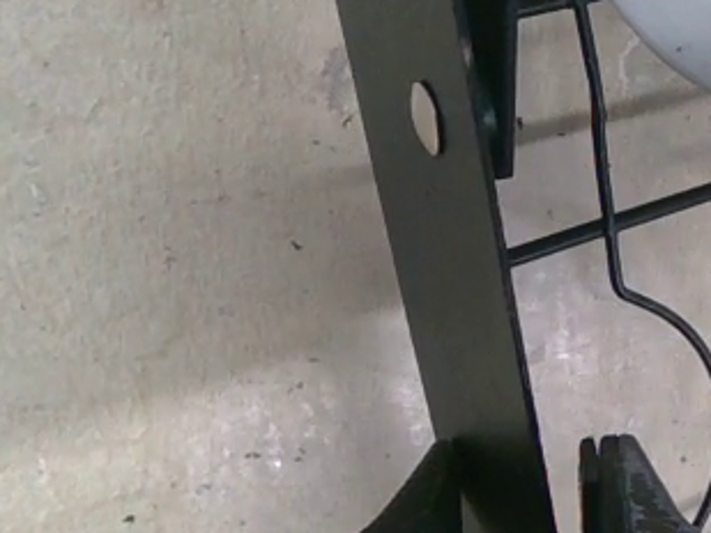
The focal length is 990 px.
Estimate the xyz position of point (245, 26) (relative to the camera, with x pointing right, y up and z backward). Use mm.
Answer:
(-16, 36, -160)

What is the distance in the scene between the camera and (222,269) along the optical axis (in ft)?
0.555

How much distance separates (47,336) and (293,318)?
0.037 metres

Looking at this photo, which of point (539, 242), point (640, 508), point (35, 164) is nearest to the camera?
point (640, 508)

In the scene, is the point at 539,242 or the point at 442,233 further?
the point at 539,242

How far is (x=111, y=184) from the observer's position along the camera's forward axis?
0.162 m

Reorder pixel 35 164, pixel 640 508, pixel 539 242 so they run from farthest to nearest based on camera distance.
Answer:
pixel 539 242, pixel 35 164, pixel 640 508

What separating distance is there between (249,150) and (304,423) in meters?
0.049

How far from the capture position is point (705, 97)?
0.180 metres

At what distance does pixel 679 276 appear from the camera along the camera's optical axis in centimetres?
18.9

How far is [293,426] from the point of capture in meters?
0.179

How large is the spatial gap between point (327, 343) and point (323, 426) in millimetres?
15

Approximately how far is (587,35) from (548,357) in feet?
0.199

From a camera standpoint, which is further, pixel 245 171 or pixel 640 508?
pixel 245 171

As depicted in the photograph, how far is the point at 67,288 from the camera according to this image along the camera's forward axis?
6.48 inches

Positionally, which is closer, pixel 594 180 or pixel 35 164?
pixel 35 164

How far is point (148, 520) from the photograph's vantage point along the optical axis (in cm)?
17.8

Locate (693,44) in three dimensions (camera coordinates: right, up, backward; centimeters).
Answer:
(4.2, 2.8, -11.8)

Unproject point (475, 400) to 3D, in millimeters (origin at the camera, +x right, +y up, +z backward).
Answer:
(15, -17, -126)

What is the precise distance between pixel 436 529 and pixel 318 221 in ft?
0.250

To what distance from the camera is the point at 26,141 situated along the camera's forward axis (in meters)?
0.158

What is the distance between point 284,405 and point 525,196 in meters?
0.056

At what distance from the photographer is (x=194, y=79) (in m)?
0.160
